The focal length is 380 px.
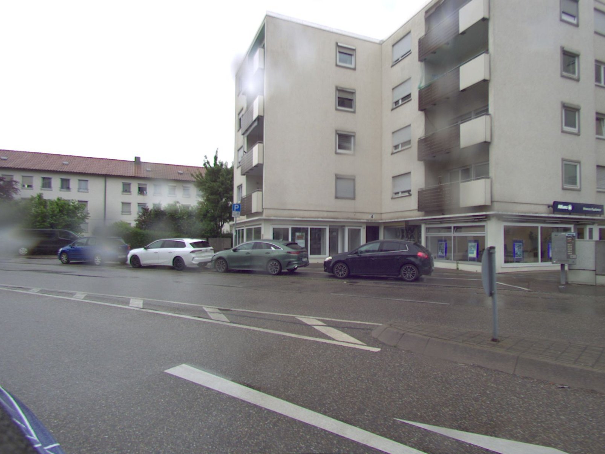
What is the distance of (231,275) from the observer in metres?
14.4

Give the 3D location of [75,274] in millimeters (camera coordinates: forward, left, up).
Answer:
(14285, 8330, -1689)

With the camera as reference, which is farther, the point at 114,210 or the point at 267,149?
the point at 114,210

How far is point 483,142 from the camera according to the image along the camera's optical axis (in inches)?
686

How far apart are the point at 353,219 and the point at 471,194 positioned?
8.36 meters

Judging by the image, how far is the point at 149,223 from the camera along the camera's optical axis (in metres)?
34.6

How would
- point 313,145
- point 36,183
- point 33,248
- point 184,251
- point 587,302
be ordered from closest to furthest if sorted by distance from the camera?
point 587,302, point 184,251, point 313,145, point 33,248, point 36,183

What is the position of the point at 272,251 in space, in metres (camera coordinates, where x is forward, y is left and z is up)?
(15.74, 1.25, -0.98)

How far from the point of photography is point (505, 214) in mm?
16424

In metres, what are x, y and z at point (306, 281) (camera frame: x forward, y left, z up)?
(11.97, -0.13, -1.69)

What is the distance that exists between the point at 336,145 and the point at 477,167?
841 centimetres

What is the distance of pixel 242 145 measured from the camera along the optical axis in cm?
2761

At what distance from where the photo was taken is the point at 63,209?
32940mm

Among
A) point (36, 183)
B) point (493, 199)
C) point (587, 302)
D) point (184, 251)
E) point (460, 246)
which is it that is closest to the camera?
point (587, 302)

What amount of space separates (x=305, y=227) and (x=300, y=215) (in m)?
5.60

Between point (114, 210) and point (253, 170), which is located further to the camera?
point (114, 210)

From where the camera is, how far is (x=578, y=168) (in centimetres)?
1839

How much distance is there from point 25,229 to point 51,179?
22.4m

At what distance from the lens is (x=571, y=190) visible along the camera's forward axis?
18.1m

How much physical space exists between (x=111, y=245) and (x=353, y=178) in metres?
14.4

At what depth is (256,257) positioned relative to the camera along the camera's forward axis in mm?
15954

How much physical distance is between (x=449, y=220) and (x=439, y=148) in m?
3.66

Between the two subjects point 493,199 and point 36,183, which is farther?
point 36,183
